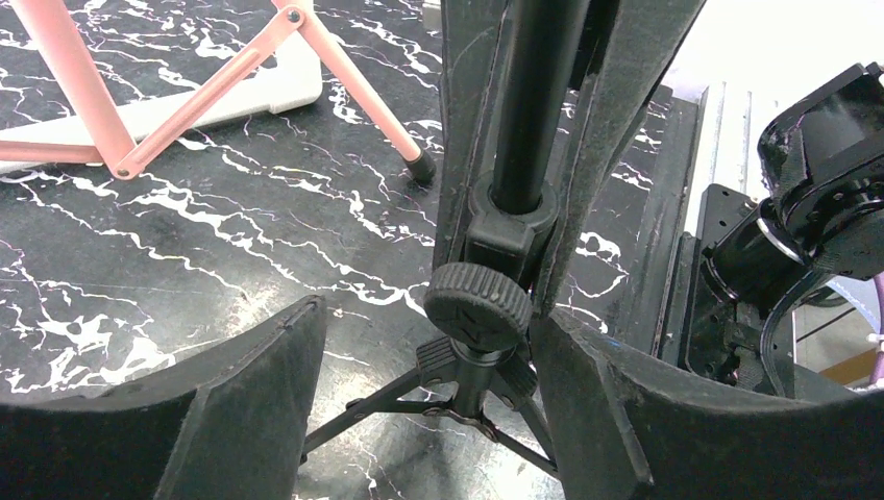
If the arm carries something sideways from the black stand pole at pixel (x=476, y=301) to the pink tripod leg at pixel (x=63, y=46), which direction does it move across the picture, left or right?
Answer:
left
When painting this scene from back to front, would the black stand pole at pixel (x=476, y=301) be painted after the pink tripod leg at pixel (x=63, y=46)?
Answer:
yes
If you swept your gaze across the photo from one side edge to the other, which edge, right or left, should you start from to reach the pink tripod leg at pixel (x=63, y=46) as early as possible?
Answer:
left
